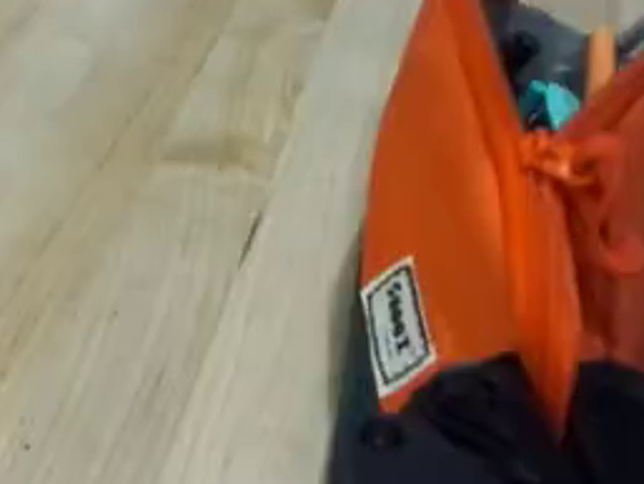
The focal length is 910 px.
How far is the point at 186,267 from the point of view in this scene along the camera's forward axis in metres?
0.314

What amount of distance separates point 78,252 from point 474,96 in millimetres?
156

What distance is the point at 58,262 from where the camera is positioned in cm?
31.3

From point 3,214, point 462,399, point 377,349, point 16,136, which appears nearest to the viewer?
point 462,399

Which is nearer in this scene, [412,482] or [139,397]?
[412,482]

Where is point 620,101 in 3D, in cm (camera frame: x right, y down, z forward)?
(7.4, -3.5, 23.0)

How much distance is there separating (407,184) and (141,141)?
0.152 metres

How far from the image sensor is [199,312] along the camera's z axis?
11.79 inches

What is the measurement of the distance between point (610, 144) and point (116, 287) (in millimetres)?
168

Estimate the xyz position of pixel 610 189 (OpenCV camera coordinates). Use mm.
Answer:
(67, -12, 212)

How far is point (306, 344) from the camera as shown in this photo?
0.957 feet

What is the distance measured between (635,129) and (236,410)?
0.137 metres

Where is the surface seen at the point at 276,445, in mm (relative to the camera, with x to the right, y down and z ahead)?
(-13, 59, 263)

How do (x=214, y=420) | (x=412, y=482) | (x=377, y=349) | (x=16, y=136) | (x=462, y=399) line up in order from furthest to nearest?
1. (x=16, y=136)
2. (x=214, y=420)
3. (x=377, y=349)
4. (x=462, y=399)
5. (x=412, y=482)

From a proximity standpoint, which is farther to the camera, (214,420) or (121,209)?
(121,209)

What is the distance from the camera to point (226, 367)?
28.3 cm

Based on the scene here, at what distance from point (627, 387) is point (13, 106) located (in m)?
0.296

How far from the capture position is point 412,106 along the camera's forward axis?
9.85 inches

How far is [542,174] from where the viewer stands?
0.211 metres

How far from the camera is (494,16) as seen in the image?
308 mm

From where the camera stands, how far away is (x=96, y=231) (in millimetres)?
325

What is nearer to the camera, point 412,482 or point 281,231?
point 412,482
